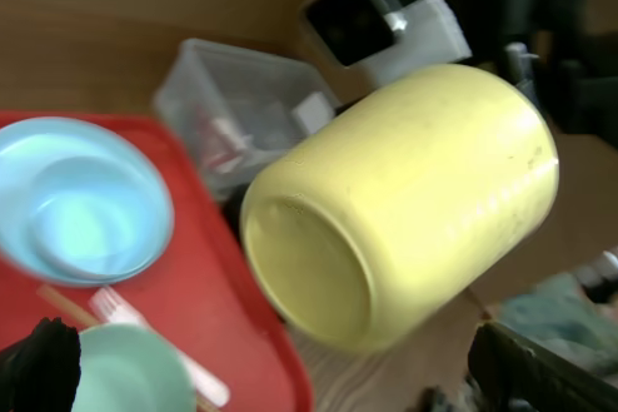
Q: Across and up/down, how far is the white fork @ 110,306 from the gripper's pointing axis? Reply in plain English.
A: Move the gripper 0.147 meters to the left and 0.170 meters down.
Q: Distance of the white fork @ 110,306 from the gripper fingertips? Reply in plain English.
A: Roughly 0.308 meters.
